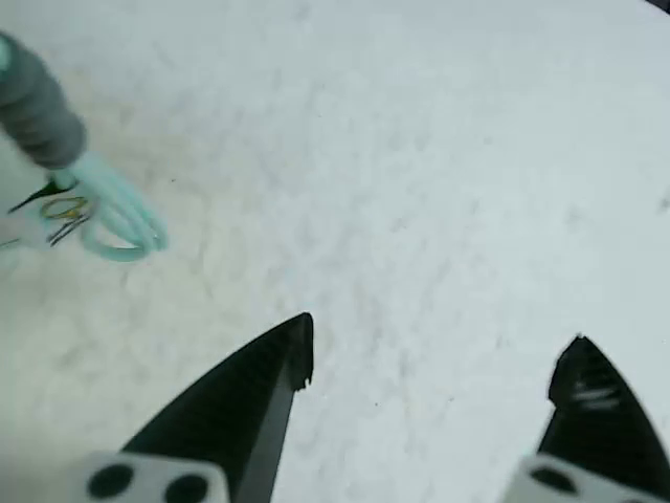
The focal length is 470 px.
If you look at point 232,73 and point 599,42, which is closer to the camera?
point 232,73

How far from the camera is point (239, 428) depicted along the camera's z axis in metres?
0.088

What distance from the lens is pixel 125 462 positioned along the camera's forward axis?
7.5 cm

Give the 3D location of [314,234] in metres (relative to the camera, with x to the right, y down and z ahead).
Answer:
(-0.020, -0.011, 0.296)

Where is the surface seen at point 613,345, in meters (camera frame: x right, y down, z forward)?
(0.193, 0.067, 0.341)

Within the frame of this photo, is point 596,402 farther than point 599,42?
No

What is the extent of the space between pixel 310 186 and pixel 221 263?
2.89 inches

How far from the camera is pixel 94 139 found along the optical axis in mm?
271

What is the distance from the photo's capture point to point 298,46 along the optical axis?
0.309 metres

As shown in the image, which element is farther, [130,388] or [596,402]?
[130,388]

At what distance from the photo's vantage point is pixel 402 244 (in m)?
0.310

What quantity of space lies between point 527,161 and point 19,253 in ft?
1.064

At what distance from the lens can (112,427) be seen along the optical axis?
10.05 inches

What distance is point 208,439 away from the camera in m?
0.085

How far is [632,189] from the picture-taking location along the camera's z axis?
14.22 inches

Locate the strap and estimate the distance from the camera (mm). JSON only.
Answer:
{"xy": [104, 216], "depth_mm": 266}

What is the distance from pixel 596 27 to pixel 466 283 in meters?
0.234

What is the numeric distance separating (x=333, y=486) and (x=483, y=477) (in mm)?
99
